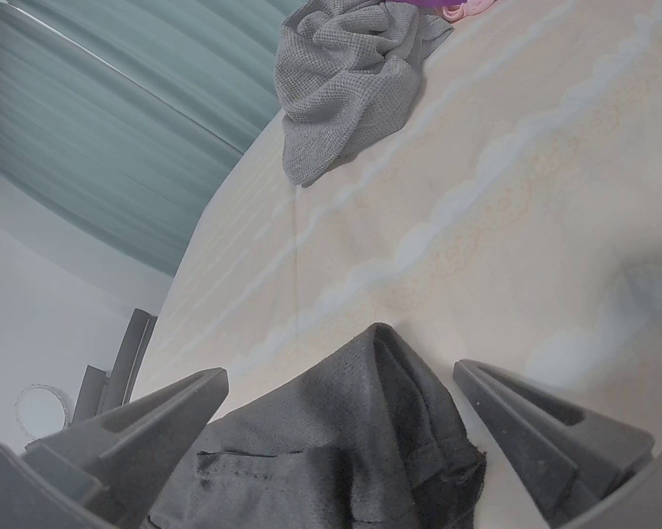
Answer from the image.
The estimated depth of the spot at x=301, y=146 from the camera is 216 millimetres.
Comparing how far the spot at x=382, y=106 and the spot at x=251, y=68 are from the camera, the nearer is the spot at x=382, y=106.
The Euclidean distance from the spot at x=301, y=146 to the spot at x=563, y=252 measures 215 millimetres.
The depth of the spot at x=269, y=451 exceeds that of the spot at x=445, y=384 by 30 millimetres.
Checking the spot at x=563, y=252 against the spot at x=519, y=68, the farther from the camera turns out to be the spot at x=519, y=68.
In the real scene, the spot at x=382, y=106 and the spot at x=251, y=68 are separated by 1376 millimetres, point to point.
